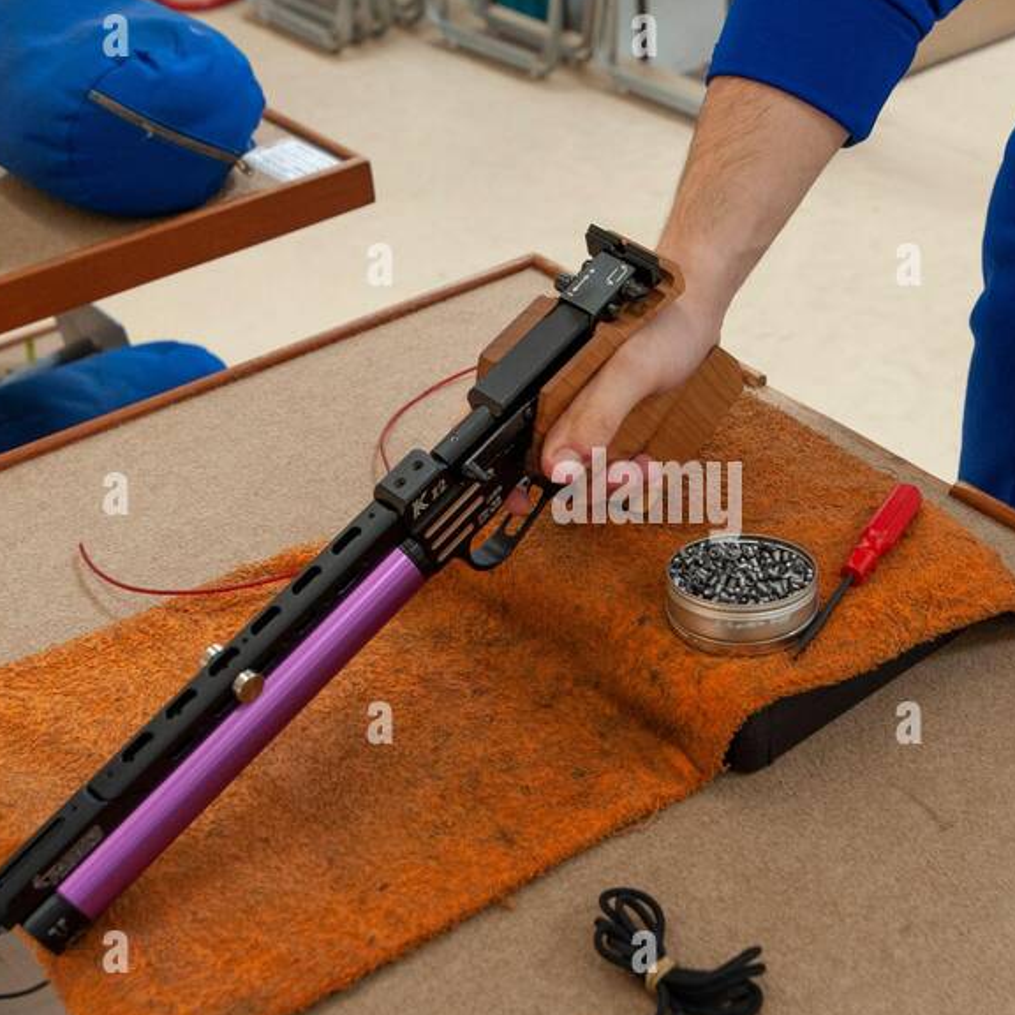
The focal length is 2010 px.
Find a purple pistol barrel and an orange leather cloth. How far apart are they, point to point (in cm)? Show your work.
Purple pistol barrel: at (242, 737), depth ≈ 77.1 cm
Orange leather cloth: at (455, 763), depth ≈ 82.1 cm
Gap across the image ≈ 7.8 cm
Depth gap = 82.1 − 77.1 = 5.0 cm
Total distance = √(gap across the image² + depth gap²) = √(7.8² + 5.0²) = 9.3 cm
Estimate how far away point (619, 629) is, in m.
0.841
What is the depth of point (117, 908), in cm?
76.8
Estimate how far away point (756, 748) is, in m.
0.821
